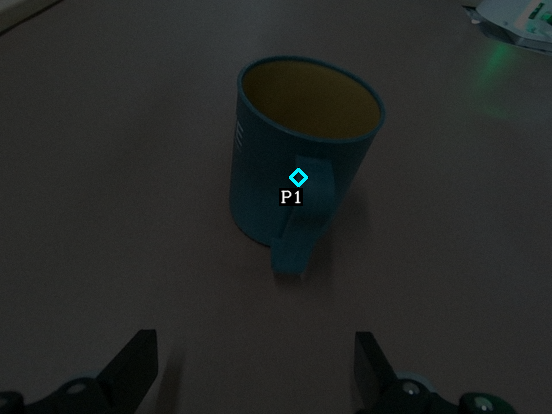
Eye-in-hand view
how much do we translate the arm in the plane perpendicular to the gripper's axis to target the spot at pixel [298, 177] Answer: right 0.7in and up 3.1in
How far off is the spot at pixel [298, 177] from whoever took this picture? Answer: approximately 5.8in
